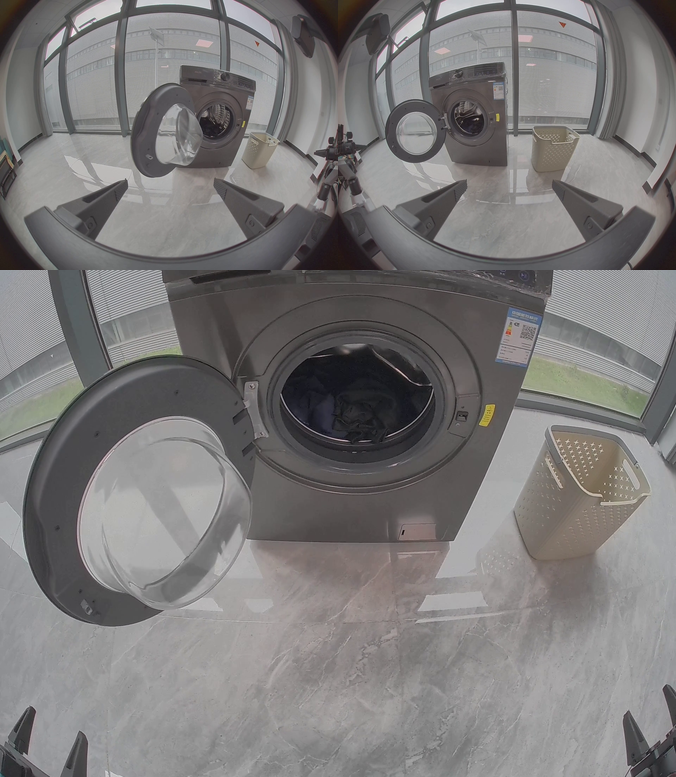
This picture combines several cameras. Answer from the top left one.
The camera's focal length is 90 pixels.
In this image, the spot at pixel [215, 71] is behind the spot at pixel [174, 120] by roughly 6 inches.
From where the picture was taken, the spot at pixel [142, 187] is about 25 inches away.
The camera sees the open door @ [165, 130] at a depth of 13 inches.
The photo places the spot at pixel [113, 116] at a depth of 55 inches.
